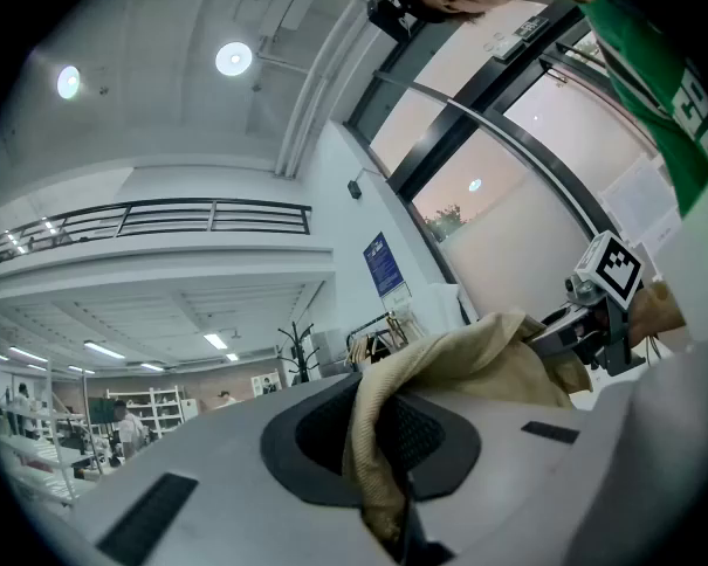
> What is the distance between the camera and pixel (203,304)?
about 224 cm
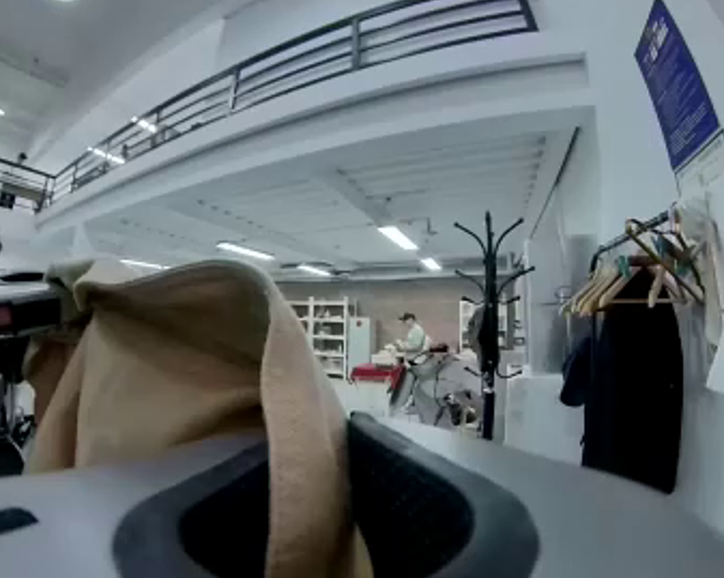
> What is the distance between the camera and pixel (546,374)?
about 146 cm
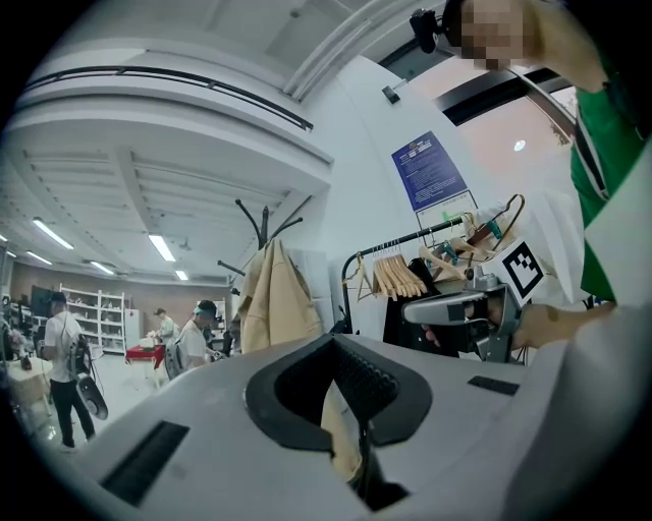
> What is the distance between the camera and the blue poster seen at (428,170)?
about 69 cm
